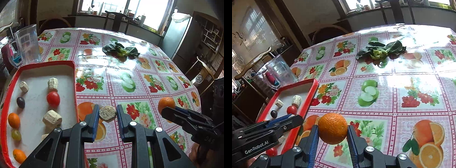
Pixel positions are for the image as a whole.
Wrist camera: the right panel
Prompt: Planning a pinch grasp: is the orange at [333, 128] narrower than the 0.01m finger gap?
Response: no

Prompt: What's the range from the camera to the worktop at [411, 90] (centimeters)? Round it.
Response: 20cm

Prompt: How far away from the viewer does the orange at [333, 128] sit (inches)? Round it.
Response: 4in

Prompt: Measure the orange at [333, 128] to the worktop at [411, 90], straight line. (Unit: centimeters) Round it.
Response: 20cm

